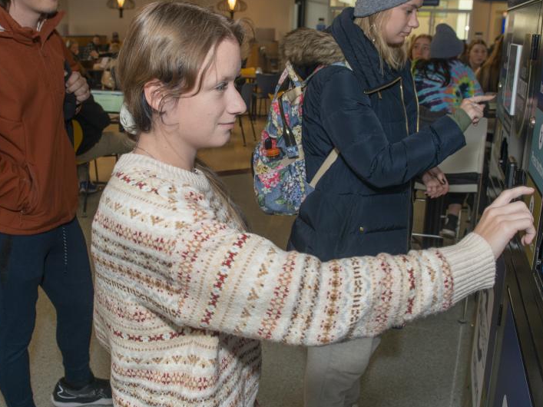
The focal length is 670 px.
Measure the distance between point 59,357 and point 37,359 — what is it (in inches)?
3.8

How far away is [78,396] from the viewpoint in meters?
2.58

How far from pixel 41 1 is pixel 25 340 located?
1052 millimetres

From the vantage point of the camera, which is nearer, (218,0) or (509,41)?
(509,41)

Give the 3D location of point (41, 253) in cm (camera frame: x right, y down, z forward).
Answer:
(-72, 16, 206)

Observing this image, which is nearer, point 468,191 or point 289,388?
point 289,388

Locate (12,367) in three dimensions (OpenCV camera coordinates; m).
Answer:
(-0.82, 0.52, 2.12)

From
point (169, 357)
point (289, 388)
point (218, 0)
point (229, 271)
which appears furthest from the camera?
point (218, 0)

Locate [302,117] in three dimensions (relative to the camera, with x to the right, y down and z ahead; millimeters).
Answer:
(95, -266, 2058)

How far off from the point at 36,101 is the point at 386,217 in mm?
1093

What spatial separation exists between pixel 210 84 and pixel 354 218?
0.97 metres

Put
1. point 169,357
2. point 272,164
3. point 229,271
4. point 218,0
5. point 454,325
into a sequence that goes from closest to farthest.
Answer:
1. point 229,271
2. point 169,357
3. point 272,164
4. point 454,325
5. point 218,0

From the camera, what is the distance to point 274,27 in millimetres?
18053

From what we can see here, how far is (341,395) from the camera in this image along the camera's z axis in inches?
81.7

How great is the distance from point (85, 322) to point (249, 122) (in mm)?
8494

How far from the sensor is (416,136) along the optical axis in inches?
70.1

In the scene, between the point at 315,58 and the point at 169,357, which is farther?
the point at 315,58

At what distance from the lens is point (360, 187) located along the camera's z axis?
1.93 metres

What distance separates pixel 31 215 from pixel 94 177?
496cm

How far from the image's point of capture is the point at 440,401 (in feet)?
8.97

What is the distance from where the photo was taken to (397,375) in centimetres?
293

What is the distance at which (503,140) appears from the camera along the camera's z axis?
1.89 meters

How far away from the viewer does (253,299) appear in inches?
37.1
